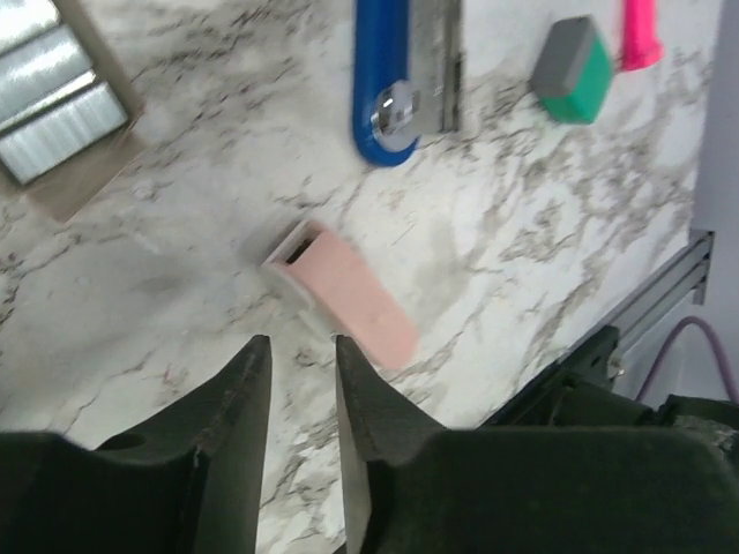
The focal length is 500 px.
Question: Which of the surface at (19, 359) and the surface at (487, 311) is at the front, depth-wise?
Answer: surface at (19, 359)

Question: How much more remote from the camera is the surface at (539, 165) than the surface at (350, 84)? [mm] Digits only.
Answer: 114

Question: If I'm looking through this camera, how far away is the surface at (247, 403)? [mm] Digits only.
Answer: 99

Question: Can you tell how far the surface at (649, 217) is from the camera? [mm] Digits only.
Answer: 467

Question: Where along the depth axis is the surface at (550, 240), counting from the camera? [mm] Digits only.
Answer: 351

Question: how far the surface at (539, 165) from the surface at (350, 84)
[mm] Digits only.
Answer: 161

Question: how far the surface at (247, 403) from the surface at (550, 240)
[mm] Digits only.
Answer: 295

